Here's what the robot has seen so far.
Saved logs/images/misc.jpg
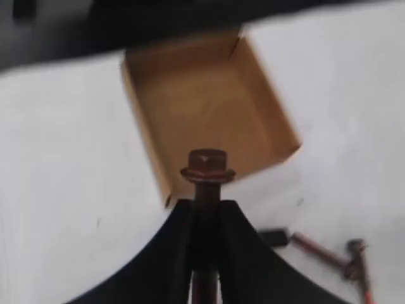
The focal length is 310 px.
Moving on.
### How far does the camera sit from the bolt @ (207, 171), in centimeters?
About 11.2 centimetres from the camera.

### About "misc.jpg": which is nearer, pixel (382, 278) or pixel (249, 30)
Pixel (382, 278) is nearer the lens.

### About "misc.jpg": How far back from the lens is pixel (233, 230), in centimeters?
Roughly 9.1 centimetres.

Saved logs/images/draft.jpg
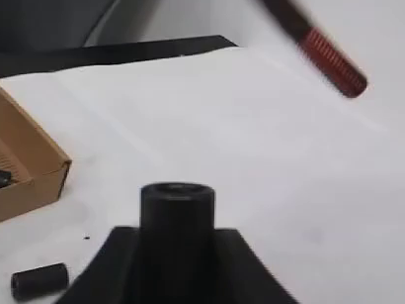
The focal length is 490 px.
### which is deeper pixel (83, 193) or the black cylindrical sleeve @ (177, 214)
I'd go with pixel (83, 193).

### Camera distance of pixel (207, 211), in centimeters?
10.1 centimetres.

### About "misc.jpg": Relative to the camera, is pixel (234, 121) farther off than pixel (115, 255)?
yes

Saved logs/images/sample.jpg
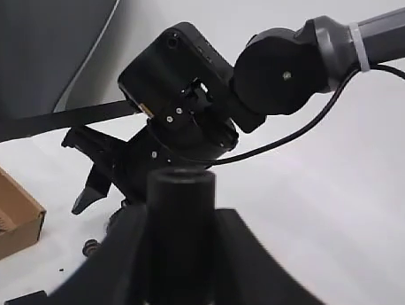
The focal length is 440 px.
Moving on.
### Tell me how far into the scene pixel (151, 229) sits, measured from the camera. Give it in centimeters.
Close to 10.3 centimetres.

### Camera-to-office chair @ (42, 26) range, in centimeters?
Around 101.3 centimetres.

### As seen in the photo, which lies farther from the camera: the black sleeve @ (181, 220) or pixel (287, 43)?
Pixel (287, 43) is further away.

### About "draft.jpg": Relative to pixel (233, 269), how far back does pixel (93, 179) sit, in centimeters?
I'd say 33.9 centimetres.

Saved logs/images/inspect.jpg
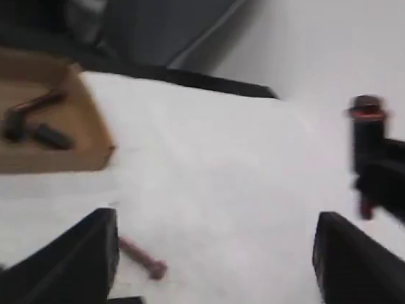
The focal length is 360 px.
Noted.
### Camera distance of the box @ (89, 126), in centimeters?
Looks like 42.8 centimetres.

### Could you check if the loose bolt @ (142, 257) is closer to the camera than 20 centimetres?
no

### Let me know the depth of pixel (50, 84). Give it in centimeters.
Looks like 47.2 centimetres.

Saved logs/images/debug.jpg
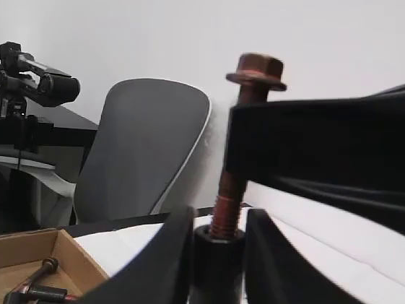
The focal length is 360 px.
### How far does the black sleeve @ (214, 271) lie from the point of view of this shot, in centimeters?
Somewhere near 10.3 centimetres.

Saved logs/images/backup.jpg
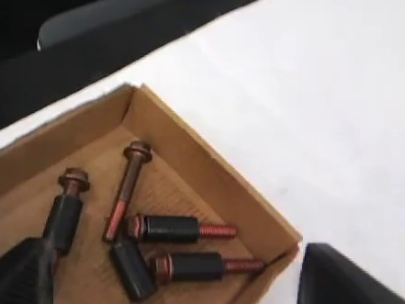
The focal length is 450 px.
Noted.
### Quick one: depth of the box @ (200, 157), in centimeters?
30.6 centimetres from the camera.

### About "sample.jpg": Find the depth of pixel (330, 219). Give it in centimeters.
About 67.1 centimetres.

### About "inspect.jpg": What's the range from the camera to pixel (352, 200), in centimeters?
That's 62.3 centimetres.

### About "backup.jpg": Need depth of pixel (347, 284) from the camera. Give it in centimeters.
It's roughly 9.5 centimetres from the lens.

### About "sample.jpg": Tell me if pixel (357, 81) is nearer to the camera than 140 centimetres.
yes

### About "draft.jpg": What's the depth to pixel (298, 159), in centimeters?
Depth: 57.1 centimetres.

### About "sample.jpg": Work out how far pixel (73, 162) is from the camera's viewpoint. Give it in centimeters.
Looks like 61.2 centimetres.

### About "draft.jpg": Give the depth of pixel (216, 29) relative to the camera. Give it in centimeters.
89.4 centimetres or so.

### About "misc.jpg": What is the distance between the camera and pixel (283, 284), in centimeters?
Roughly 6.6 centimetres from the viewpoint.

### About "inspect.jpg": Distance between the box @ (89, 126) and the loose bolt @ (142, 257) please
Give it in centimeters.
~17.2 centimetres

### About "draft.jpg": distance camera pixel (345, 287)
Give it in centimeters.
The depth is 42.0 centimetres.

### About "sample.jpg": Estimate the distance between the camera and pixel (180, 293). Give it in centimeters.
That's 10.0 centimetres.

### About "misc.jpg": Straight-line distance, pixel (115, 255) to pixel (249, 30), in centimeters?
Looks like 31.6 centimetres.

